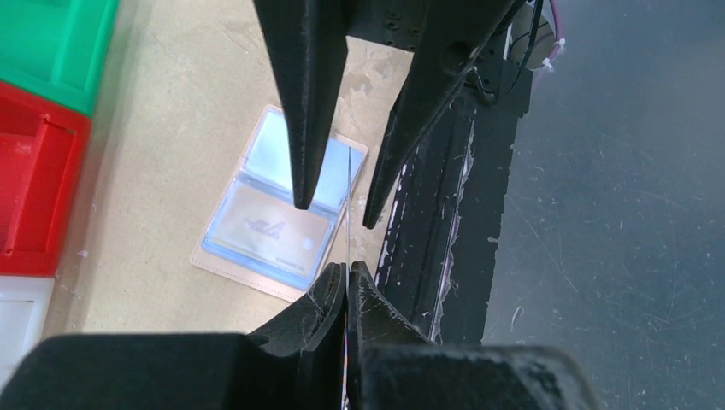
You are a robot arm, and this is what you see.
how far the gold credit card @ (275,232) from gripper fingers
(A) 0.377 m
(B) 0.182 m
(C) 0.778 m
(B)
